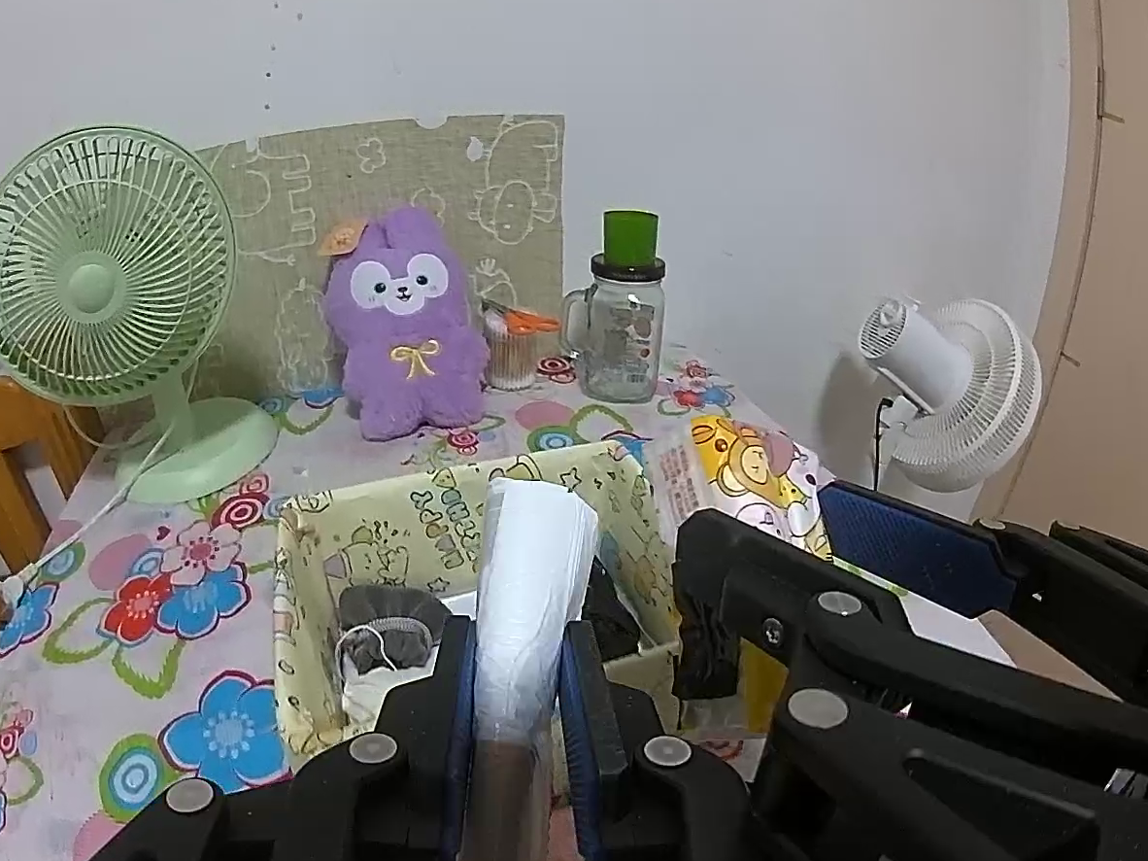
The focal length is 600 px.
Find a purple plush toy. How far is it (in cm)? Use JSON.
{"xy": [398, 316], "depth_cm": 51.1}
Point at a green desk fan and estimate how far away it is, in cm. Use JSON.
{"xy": [102, 250], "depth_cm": 30.8}
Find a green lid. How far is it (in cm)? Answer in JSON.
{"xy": [625, 228], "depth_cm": 50.3}
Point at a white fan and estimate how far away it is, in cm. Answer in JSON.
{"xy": [965, 368], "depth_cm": 61.8}
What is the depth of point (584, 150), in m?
0.57
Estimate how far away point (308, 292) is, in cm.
58.1
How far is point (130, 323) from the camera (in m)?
0.35
